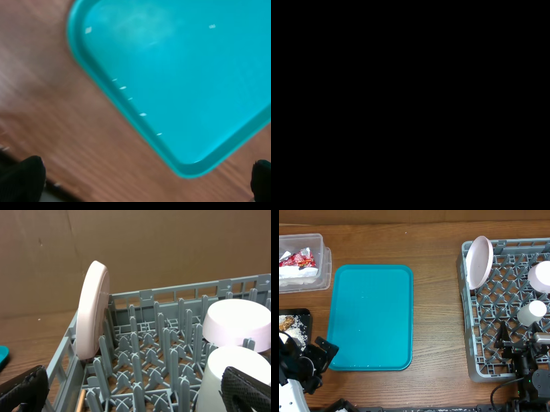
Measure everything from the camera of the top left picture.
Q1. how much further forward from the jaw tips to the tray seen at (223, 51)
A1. 0.203 meters forward.

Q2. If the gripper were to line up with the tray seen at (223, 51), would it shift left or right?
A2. From what I can see, right.

